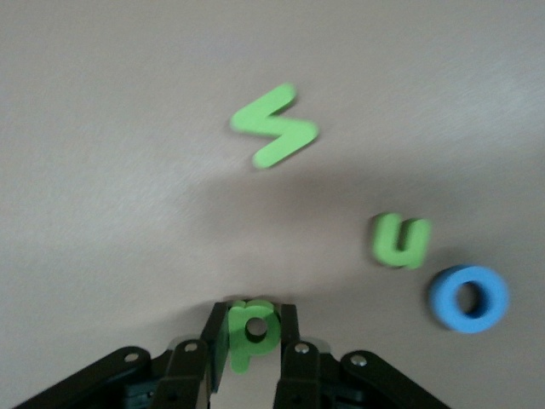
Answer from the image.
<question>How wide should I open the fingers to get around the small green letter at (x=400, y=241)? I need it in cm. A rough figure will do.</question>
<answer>Approx. 3 cm.</answer>
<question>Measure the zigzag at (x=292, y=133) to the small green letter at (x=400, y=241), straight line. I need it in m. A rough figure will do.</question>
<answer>Approx. 0.07 m.</answer>
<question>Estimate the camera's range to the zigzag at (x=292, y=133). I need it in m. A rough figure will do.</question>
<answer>Approx. 0.15 m.</answer>
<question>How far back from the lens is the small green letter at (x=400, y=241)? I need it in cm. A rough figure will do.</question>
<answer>Approx. 16 cm.</answer>
